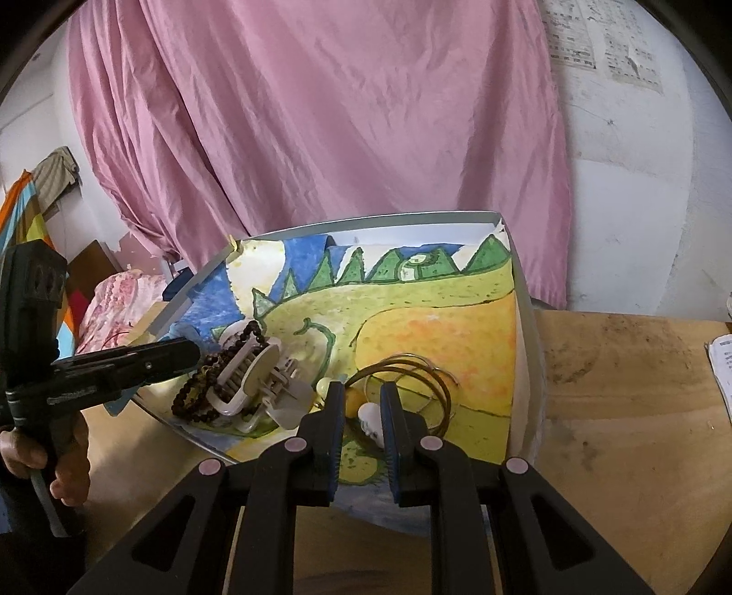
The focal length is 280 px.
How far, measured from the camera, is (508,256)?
19.1cm

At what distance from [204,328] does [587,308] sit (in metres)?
1.013

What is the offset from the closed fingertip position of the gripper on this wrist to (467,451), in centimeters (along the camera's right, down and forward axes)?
(5.2, 3.0, -0.8)

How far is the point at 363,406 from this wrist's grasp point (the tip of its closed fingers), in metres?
0.020

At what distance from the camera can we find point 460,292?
0.666ft

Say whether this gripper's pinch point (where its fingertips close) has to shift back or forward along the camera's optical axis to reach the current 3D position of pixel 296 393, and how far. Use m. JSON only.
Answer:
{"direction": "forward", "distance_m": 0.038}

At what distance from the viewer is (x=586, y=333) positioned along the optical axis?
15.1 centimetres

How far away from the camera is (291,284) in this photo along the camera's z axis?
0.953 ft

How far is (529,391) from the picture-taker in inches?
4.57

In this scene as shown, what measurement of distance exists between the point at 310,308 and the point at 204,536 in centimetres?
21.8

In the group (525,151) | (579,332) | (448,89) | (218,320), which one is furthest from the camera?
(525,151)

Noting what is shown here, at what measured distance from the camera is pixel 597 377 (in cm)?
12.6

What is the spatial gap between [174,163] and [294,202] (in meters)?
0.418

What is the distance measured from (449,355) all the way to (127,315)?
1.718m

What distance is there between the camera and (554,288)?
0.618 m

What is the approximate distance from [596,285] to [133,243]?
254.3 cm

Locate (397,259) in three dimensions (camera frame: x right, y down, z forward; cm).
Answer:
(3.5, -5.6, 26.3)

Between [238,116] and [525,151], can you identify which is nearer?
[525,151]

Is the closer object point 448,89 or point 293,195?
point 448,89

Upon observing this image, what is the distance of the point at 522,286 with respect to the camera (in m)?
0.160

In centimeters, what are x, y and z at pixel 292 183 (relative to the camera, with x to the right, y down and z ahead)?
(-20.6, -40.2, 75.0)

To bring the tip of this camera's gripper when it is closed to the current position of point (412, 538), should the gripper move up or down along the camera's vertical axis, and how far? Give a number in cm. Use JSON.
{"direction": "down", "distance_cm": 6.8}

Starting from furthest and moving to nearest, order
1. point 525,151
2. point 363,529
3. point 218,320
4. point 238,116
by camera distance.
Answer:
point 238,116
point 525,151
point 218,320
point 363,529

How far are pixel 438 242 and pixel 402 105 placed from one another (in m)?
0.474

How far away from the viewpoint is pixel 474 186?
57.6 cm

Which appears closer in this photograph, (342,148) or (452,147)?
(452,147)

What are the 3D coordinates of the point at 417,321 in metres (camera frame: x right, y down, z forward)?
(0.041, 0.002, 0.201)
